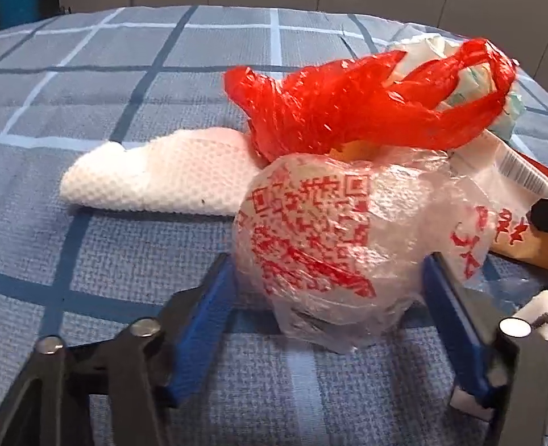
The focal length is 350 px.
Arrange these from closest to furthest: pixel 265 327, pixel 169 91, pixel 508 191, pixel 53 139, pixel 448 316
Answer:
1. pixel 448 316
2. pixel 265 327
3. pixel 508 191
4. pixel 53 139
5. pixel 169 91

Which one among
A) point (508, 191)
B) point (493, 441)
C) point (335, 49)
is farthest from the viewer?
point (335, 49)

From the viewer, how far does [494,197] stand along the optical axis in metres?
0.161

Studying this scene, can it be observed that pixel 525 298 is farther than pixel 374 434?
Yes

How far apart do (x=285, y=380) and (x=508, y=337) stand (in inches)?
3.18

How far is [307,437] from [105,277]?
0.343ft

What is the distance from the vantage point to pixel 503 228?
0.158m

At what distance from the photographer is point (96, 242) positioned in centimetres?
15.4

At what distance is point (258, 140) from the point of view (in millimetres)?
167

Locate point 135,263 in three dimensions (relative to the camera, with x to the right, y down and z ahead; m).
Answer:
(-0.063, 0.020, 0.150)

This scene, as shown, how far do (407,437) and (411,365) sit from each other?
0.101 ft

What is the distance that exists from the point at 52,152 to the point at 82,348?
162mm

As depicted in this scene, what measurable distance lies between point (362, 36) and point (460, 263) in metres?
0.324

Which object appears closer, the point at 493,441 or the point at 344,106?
the point at 493,441

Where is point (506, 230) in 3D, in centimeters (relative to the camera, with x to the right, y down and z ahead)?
(12.3, 0.8, 15.8)

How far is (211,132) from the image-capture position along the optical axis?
182mm

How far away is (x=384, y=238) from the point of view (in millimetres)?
107

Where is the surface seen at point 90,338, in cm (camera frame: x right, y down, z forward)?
(-7.6, 4.9, 12.4)

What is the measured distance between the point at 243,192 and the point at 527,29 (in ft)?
4.164

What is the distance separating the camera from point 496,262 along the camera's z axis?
162 mm

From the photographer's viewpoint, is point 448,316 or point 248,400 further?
point 248,400

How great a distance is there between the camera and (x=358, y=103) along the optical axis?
0.445ft

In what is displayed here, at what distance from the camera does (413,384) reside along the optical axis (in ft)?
0.394
